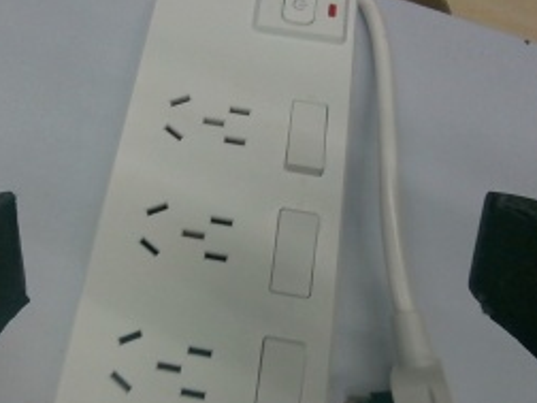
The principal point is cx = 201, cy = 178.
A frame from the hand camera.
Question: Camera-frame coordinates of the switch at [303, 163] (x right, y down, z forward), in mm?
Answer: (37, -5, 169)

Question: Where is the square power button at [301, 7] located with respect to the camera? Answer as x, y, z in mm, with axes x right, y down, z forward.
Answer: (41, -71, 192)

